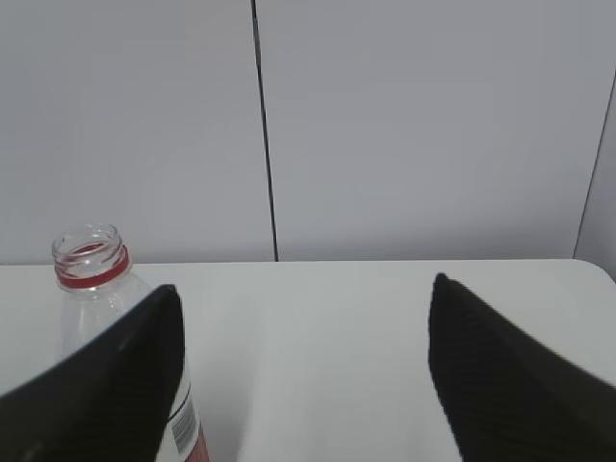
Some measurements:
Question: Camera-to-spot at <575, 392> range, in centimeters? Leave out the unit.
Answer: 7.1

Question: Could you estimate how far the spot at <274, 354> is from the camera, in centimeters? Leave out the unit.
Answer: 45.1

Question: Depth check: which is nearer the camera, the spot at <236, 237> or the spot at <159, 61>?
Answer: spot at <159, 61>

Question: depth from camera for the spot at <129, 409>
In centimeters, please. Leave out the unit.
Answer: 8.5

